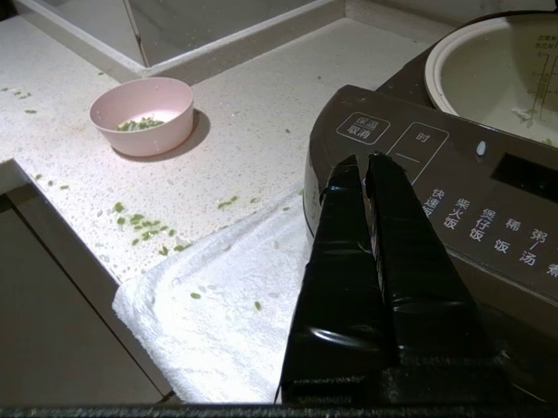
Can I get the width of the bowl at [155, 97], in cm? 12.1 cm.
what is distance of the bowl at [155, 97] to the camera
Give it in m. 0.546 m.
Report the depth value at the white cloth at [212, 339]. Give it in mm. 323 mm.
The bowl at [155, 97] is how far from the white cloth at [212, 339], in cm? 35.8 cm.
